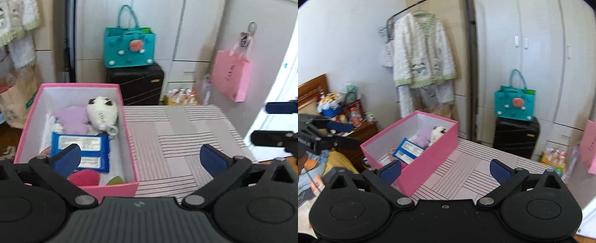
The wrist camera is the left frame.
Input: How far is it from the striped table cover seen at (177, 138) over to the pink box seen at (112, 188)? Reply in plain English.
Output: The vector from the striped table cover seen at (177, 138) to the pink box seen at (112, 188) has a length of 29.3 cm.
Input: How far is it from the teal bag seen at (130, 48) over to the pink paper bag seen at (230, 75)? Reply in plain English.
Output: The vector from the teal bag seen at (130, 48) to the pink paper bag seen at (230, 75) has a length of 65.4 cm.
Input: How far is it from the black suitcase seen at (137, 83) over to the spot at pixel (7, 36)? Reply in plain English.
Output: The vector from the black suitcase seen at (137, 83) to the spot at pixel (7, 36) has a length of 77.6 cm.
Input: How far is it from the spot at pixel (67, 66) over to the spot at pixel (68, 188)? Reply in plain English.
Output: The vector from the spot at pixel (67, 66) to the spot at pixel (68, 188) has a length of 149.0 cm.
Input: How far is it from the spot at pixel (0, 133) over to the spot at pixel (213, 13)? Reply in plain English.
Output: The vector from the spot at pixel (0, 133) to the spot at pixel (213, 13) has a length of 183.1 cm.
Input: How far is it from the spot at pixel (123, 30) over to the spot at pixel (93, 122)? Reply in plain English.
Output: The vector from the spot at pixel (123, 30) to the spot at pixel (93, 122) has a length of 79.8 cm.
